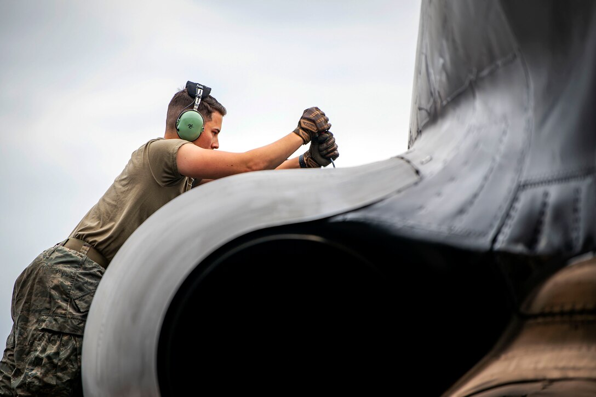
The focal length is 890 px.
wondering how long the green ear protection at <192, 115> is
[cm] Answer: It's 20.8 centimetres long.
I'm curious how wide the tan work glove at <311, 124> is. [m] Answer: Around 0.118 metres across.
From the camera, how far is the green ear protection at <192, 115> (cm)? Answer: Its depth is about 320.7 centimetres.
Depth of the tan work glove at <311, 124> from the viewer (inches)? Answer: About 122.8 inches.
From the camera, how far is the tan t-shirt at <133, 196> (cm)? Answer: Depth: 297.8 centimetres.
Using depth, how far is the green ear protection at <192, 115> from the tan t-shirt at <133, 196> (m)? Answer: It comes to 0.408 metres.
